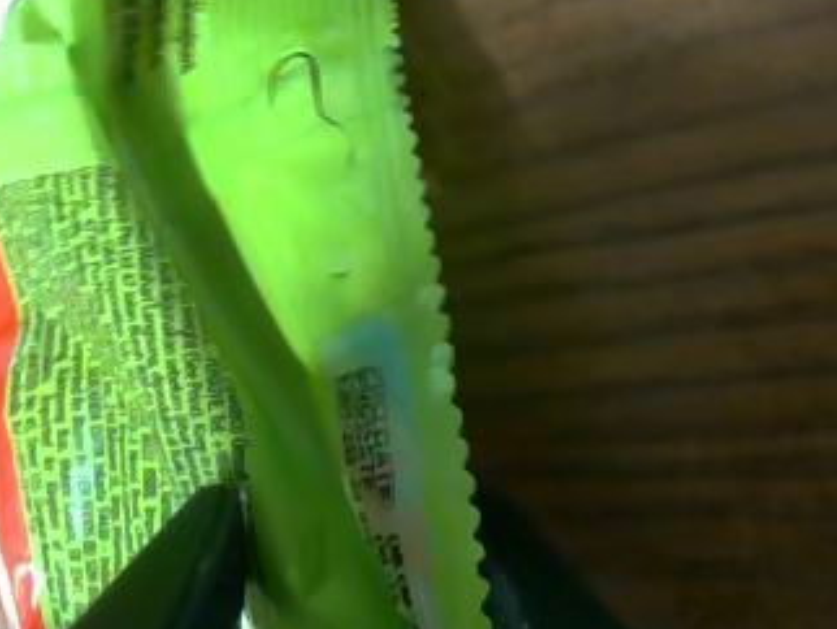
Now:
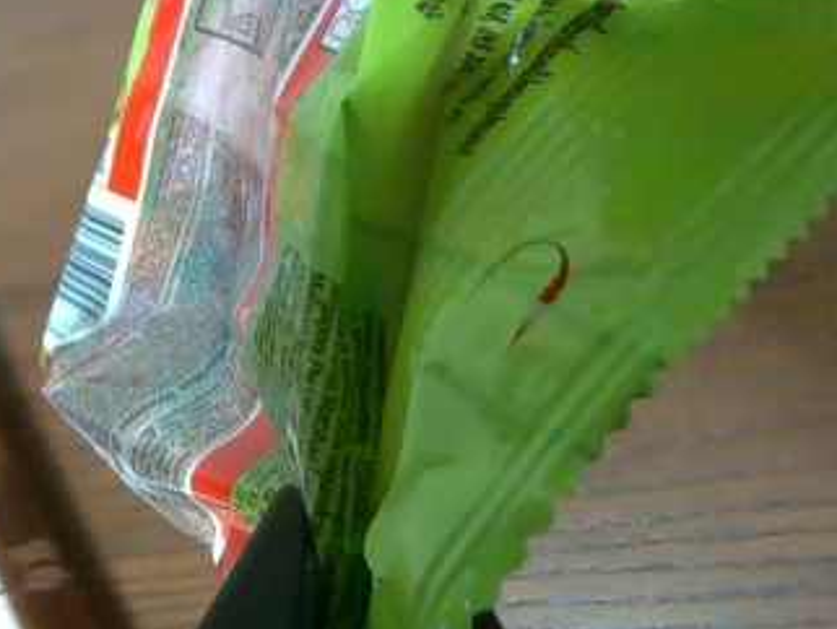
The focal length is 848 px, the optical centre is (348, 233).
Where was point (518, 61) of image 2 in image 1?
moved
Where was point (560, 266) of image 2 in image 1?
moved
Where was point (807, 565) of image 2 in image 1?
[800, 266]
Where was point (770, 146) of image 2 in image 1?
moved
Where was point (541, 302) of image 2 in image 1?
moved
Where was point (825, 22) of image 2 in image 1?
moved
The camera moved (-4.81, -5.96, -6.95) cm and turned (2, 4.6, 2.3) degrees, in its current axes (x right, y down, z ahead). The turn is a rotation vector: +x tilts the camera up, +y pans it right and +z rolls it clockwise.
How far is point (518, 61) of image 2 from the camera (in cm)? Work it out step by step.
Same point in image 1: it moved, so can't triangulate
Estimated depth ≈ 7.4 cm
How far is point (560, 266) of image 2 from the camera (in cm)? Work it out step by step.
Same point in image 1: it moved, so can't triangulate
Estimated depth ≈ 6.8 cm
